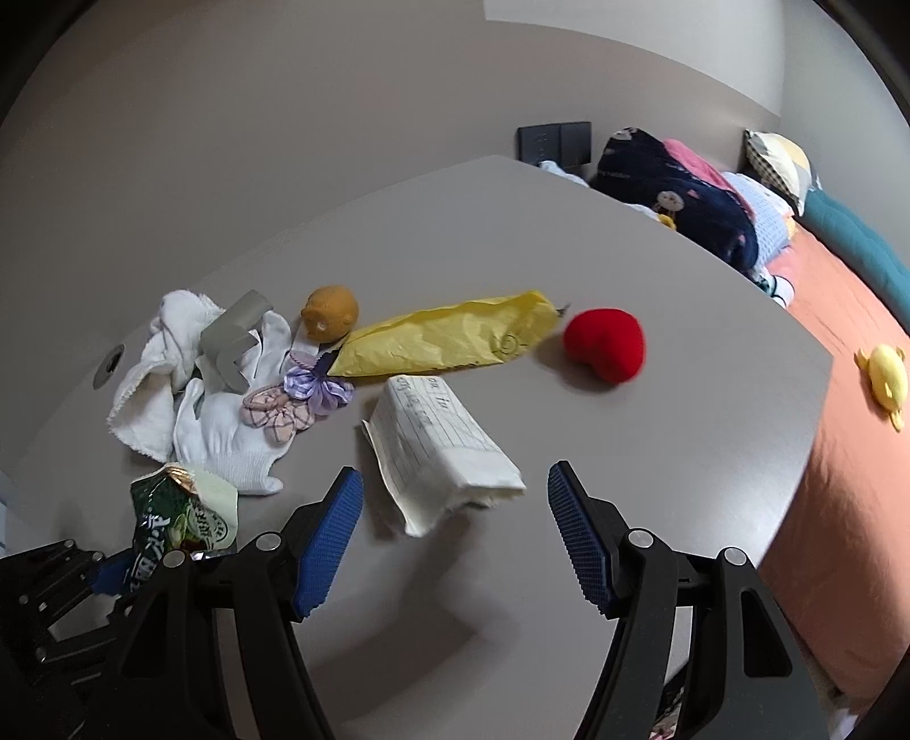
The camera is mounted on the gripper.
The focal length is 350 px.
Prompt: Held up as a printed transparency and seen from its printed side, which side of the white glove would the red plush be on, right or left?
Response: right

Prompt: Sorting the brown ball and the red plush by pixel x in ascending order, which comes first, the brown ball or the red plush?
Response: the brown ball

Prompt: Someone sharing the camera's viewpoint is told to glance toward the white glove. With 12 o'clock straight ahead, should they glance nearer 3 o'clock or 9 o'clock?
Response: 9 o'clock

